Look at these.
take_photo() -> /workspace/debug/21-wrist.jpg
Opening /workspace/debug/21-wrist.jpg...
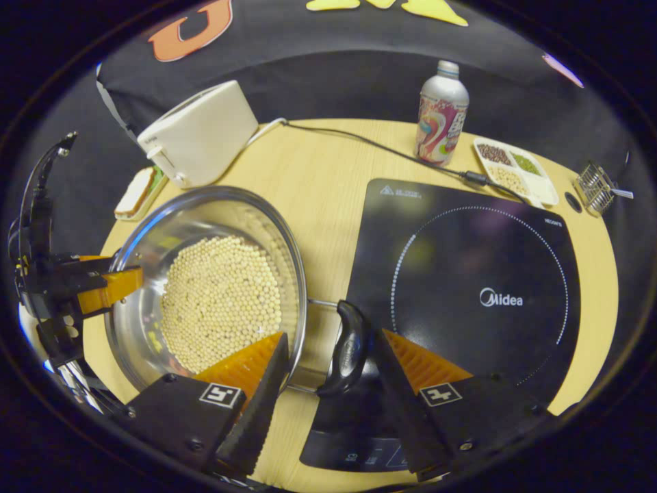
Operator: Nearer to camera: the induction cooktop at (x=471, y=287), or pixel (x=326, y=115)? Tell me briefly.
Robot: The induction cooktop at (x=471, y=287), it seems.
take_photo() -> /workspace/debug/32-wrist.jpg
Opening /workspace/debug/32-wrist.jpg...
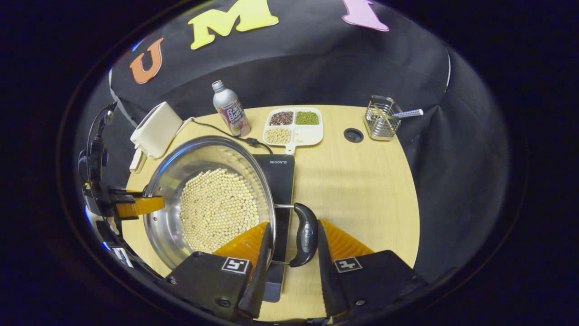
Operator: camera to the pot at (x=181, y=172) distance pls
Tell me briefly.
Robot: About 21.3 cm from the camera.
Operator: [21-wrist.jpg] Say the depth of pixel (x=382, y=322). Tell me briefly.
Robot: It's 15.9 cm away.
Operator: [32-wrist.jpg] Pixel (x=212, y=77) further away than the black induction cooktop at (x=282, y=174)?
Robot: yes
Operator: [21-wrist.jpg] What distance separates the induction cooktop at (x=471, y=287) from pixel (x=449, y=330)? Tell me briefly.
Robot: Best guess: 4.5 cm.
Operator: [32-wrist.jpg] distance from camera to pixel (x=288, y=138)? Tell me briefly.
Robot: It's roughly 35.2 cm from the lens.
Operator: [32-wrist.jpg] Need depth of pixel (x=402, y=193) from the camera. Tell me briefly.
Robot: About 24.4 cm.
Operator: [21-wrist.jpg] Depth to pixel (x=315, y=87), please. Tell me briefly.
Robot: Approximately 39.1 cm.
